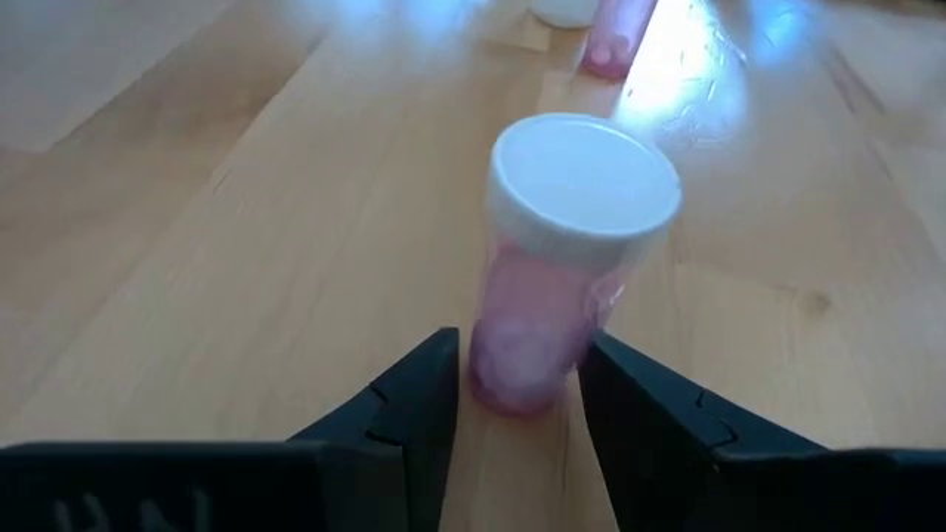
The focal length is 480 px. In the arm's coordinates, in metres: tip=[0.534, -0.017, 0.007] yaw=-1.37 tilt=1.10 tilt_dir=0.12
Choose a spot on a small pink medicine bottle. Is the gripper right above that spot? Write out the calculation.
Small pink medicine bottle: pixel (569, 266)
Spot straight below the gripper: (521, 353)
Error right in the picture ≈ -0.002 m
Error up in the picture ≈ -0.013 m (measured in the arm's xy plane; from this camera angle, the point appears above the landing spot)
Picture right, in the arm's axes = (cos(yaw), sin(yaw)) = (cos(-1.37), sin(-1.37)) = (0.199, -0.980)
Picture up, in the arm's axes = (-sin(yaw), cos(yaw)) = (0.980, 0.199)
Move = error right × picture right + error up × picture up = -0.002 × (0.199, -0.980) + (-0.013) × (0.980, 0.199) = (-0.013, -0.001) m
New position = tip + move = (0.534, -0.017) + (-0.013, -0.001) = (0.521, -0.018) m
Distance to move = √((-0.013)² + (-0.001)²) = 0.013 m
Lined up (within 0.02 m)? 0.013 < 0.02, so yes
